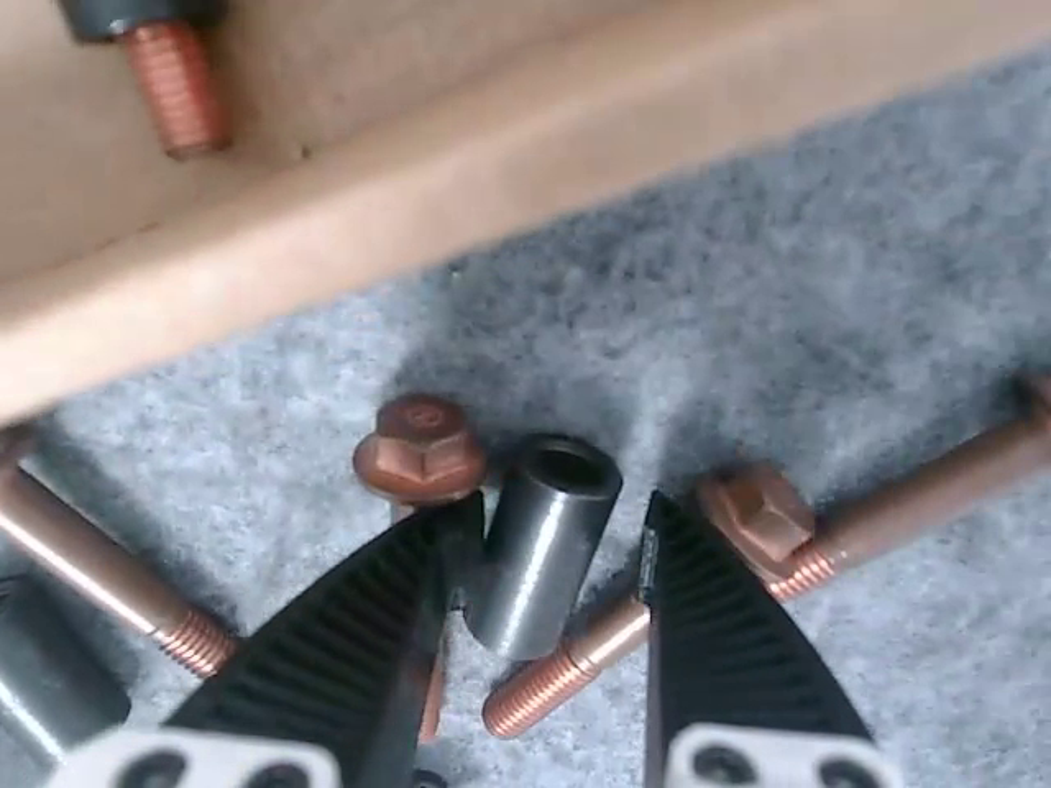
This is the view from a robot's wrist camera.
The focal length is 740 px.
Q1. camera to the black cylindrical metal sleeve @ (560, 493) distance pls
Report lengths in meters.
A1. That's 0.109 m.

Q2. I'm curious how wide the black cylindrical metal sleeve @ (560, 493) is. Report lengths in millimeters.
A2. About 16 mm.

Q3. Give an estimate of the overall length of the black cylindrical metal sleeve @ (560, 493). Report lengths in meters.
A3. It's about 0.037 m long.

